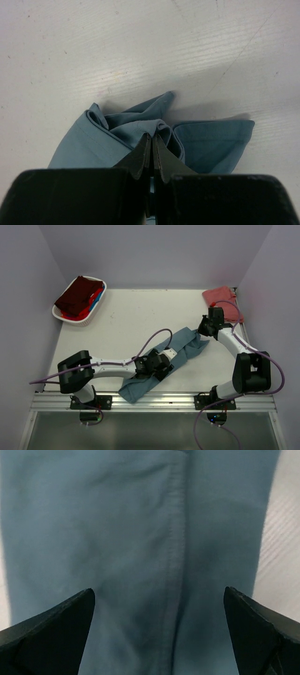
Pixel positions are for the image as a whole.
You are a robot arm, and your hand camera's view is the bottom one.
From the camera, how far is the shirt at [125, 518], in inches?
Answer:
7.1 in.
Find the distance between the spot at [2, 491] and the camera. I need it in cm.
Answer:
19.6 cm.
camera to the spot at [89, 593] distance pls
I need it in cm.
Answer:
14.5 cm.
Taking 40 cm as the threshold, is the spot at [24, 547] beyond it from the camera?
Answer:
No.
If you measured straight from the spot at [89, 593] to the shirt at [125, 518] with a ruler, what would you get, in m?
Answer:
0.064 m.
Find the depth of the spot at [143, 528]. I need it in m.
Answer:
0.179 m.
